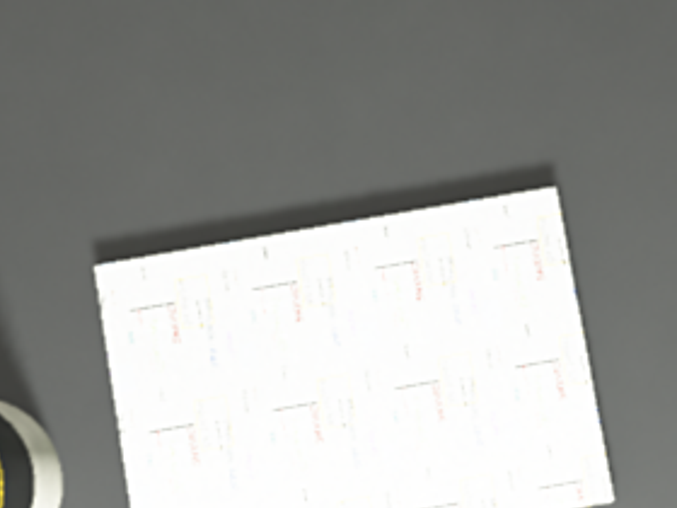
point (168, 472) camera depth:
63.1 cm.
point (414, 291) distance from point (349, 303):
2.9 cm.
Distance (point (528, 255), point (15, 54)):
24.5 cm.
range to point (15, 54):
67.2 cm.
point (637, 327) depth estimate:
63.3 cm.
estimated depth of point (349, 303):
63.4 cm.
